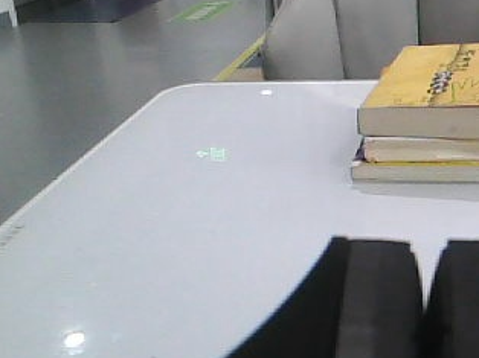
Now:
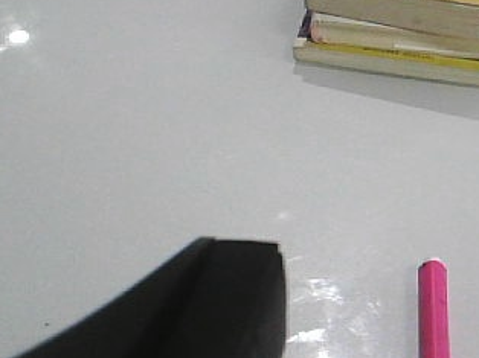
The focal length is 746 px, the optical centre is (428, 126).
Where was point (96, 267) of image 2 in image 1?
[194, 321]
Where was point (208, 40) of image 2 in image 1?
[277, 176]
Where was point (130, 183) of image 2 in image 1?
[218, 267]
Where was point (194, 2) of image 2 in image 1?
[263, 155]
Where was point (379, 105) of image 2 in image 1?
[428, 202]
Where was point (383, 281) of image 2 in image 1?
hidden
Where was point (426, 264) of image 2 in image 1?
out of view
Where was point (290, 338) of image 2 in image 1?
hidden
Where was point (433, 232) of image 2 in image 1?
out of view
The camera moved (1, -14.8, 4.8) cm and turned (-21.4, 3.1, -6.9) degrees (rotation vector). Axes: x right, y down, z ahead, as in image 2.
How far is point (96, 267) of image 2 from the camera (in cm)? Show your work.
Match in image 1: (194, 321)
Lens distortion: small
Corrected for the turn = (194, 321) rotated by (21.4, -3.1, 6.9) degrees = (149, 7)
Parallax in y = 7 − 267 = -260 px
Pixels from centre = 7 − 126 = -119 px
Depth = (focal length × move down − pixels from centre × move ahead) ÷ parallax = (746 × (-14.8) − (-119) × 4.8) ÷ (-260) = (-11040.8 − (-571.2)) ÷ (-260) = -10469.6 ÷ (-260) = 40.3 cm
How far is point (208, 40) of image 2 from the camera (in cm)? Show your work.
Match in image 1: (277, 176)
Lens distortion: small
Corrected for the turn = (277, 176) rotated by (21.4, -3.1, 6.9) degrees = (238, -134)
Parallax in y = -134 − 40 = -174 px
Pixels from centre = -134 − 126 = -260 px
Depth = (focal length × move down − pixels from centre × move ahead) ÷ parallax = (746 × (-14.8) − (-260) × 4.8) ÷ (-174) = (-11040.8 − (-1248)) ÷ (-174) = -9792.8 ÷ (-174) = 56.3 cm
